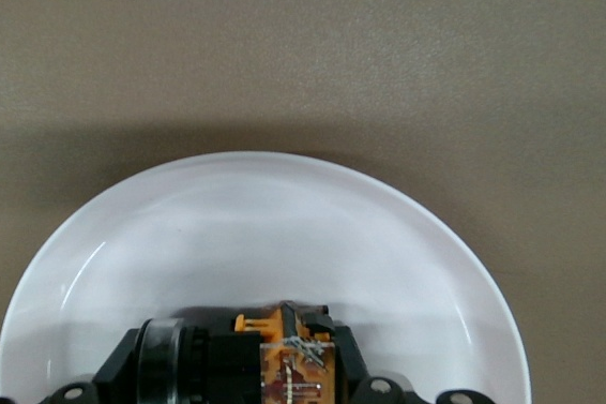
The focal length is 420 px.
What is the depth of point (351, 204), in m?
0.140
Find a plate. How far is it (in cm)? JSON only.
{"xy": [245, 228], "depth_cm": 14.6}
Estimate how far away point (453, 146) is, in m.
0.143
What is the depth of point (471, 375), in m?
0.150
